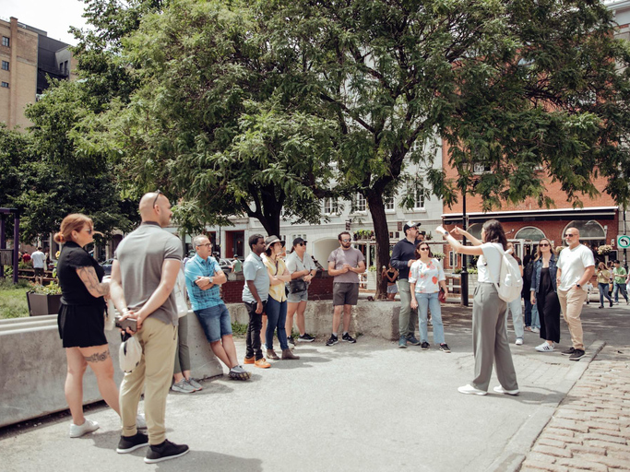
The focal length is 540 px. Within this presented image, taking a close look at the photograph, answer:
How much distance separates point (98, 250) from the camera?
5134 centimetres

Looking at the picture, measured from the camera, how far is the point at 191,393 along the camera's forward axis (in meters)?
6.06

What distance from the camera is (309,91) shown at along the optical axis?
37.8ft

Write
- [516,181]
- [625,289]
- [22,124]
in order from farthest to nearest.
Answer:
[22,124] → [625,289] → [516,181]

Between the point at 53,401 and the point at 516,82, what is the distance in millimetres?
11447

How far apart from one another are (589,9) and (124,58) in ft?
40.4

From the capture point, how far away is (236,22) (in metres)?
12.0

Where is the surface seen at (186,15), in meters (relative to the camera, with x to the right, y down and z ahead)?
(-2.95, -5.09, 12.48)

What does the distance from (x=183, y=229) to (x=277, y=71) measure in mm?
4330

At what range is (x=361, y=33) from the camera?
11.4 m

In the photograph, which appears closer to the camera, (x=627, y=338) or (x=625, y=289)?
(x=627, y=338)

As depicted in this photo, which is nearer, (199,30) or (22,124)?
(199,30)

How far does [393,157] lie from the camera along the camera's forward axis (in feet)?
43.7

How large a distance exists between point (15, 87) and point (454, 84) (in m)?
71.6

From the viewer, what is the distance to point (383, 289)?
13.5 metres

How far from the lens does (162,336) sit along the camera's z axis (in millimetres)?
3998

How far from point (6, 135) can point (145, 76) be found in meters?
26.7

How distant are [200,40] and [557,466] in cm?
1067

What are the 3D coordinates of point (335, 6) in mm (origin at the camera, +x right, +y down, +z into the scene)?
(461, -5178, 12157)

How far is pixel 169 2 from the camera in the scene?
14.2 metres

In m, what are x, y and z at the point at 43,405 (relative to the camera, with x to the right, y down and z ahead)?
(-2.51, 1.57, 5.04)

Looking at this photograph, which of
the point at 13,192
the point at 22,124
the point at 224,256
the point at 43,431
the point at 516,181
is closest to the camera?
the point at 43,431

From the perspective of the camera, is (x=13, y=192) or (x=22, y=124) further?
(x=22, y=124)
